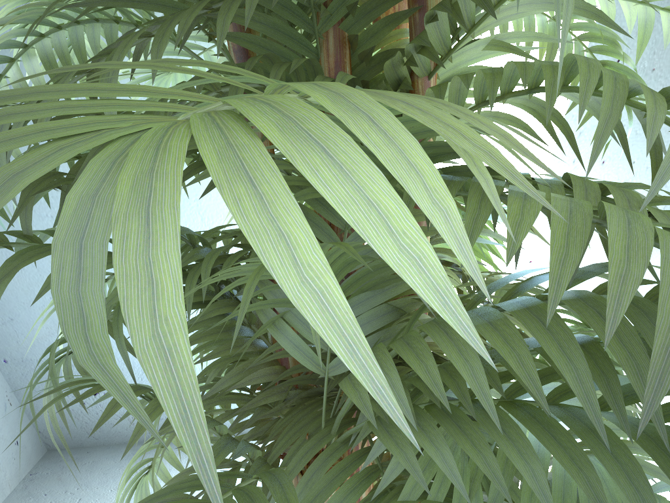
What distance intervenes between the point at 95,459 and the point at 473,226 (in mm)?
2392

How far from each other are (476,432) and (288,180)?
0.22 meters

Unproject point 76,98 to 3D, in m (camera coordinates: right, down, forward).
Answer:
(-0.62, -0.37, 1.39)

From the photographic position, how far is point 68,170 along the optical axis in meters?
1.52

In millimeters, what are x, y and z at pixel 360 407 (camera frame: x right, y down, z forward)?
(14, 86, 321)

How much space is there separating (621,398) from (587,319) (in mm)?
39

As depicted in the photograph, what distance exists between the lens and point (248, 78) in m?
0.24

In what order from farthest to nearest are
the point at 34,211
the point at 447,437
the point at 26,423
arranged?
the point at 26,423, the point at 34,211, the point at 447,437

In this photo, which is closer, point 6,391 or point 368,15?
point 368,15

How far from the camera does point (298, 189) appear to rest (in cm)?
48

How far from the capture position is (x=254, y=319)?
21.3 inches

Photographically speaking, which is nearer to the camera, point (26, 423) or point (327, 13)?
point (327, 13)

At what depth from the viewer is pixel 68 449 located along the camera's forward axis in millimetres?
524

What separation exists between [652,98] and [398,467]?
0.27m

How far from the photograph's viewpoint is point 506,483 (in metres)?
0.37

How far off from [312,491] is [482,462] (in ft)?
0.50

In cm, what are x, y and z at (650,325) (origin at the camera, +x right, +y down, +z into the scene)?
(14, 3, 26)

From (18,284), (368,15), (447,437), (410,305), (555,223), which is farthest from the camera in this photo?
(18,284)

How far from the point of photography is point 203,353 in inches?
27.7

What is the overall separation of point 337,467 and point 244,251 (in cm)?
18

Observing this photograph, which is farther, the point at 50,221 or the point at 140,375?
the point at 140,375

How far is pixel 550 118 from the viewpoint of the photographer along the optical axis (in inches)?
18.5

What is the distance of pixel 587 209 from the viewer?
264 millimetres
